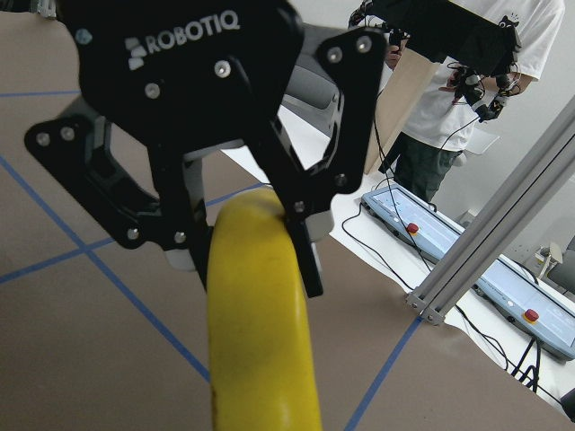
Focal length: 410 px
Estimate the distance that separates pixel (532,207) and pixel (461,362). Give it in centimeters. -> 26.9 centimeters
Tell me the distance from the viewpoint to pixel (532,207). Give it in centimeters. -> 58.3 centimeters
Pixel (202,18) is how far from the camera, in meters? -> 0.146 meters
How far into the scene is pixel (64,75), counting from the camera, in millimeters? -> 892 millimeters
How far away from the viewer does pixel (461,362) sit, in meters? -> 0.666 meters
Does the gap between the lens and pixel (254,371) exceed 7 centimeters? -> yep
